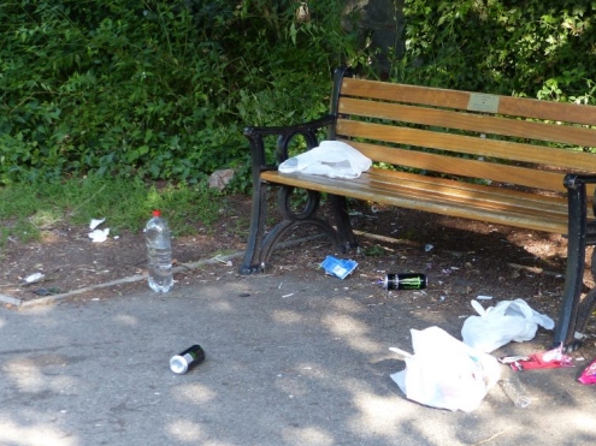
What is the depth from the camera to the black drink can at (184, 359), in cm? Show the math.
Edge pixels: (170, 369), (204, 351)
Physical size across the view ≈ 16.4 cm
Apparent size = √((204 − 170)² + (369 − 351)²) = 38 px
Focal length ≈ 1070 px
Depth = focal length × physical size ÷ apparent size = 1070 × 16.4 ÷ 38 = 461.8 cm
